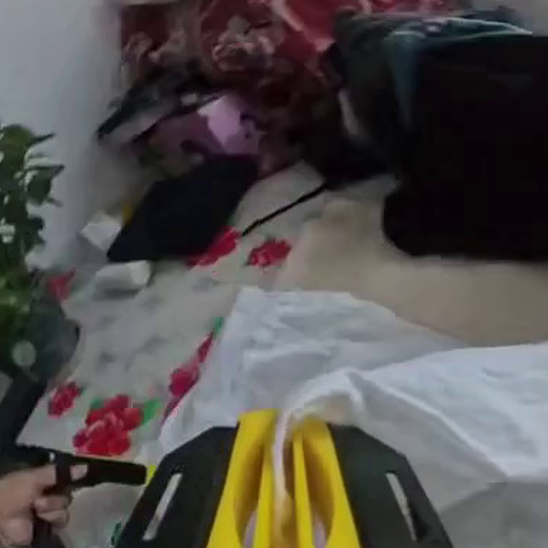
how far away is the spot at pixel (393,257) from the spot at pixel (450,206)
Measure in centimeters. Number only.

9.1

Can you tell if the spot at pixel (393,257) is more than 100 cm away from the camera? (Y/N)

N

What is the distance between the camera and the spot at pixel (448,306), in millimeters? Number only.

399

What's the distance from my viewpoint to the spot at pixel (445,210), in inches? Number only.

18.0

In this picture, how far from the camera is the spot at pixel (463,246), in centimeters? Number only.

43.9

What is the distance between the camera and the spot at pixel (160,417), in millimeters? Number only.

489

